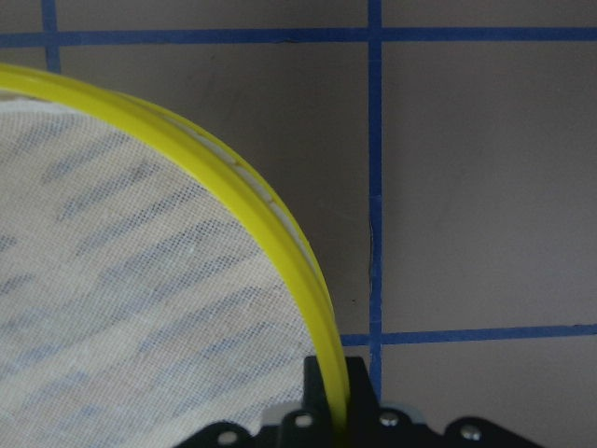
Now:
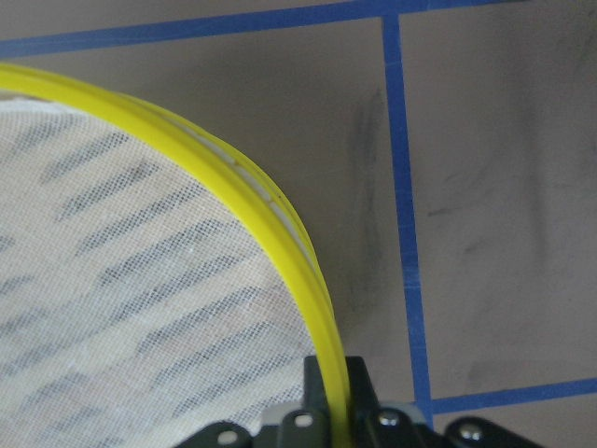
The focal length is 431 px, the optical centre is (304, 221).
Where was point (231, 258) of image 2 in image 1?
moved
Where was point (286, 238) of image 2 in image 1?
moved
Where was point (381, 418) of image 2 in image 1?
on the gripper
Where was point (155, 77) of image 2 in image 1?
out of view
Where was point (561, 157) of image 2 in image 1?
hidden
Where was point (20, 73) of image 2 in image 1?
moved
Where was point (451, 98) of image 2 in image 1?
hidden
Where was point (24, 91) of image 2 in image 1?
moved
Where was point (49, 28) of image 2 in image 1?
out of view
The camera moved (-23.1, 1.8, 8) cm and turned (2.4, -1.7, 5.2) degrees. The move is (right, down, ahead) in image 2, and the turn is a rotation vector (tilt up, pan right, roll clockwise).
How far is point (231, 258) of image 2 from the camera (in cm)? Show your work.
Same point in image 1: it moved, so can't triangulate
Estimated depth ≈ 15.7 cm
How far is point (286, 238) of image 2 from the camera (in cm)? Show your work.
Same point in image 1: it moved, so can't triangulate
Estimated depth ≈ 12.3 cm
